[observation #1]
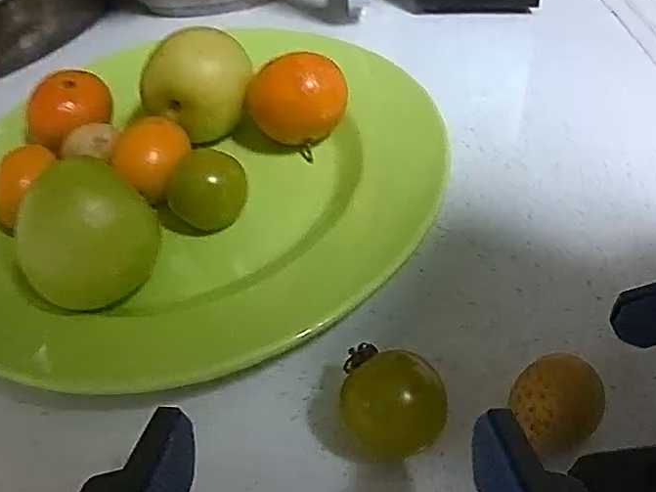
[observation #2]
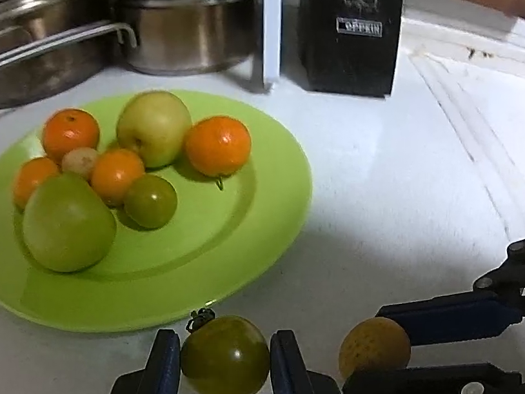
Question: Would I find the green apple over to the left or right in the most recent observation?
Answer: Left.

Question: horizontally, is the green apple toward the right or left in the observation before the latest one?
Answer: Left.

